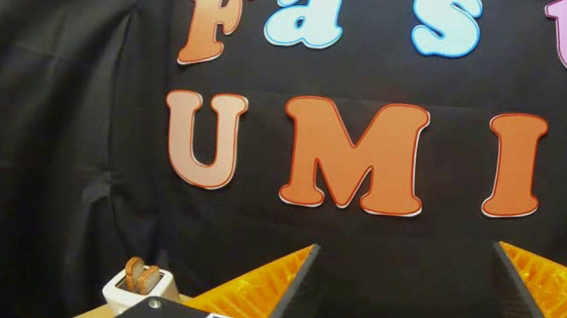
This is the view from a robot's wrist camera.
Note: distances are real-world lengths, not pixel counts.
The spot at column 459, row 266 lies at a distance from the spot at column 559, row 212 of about 310 millimetres.
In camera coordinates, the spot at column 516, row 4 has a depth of 624 millimetres.
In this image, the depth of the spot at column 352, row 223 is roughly 794 millimetres.
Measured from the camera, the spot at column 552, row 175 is 612 millimetres away.
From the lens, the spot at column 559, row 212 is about 609 millimetres away.
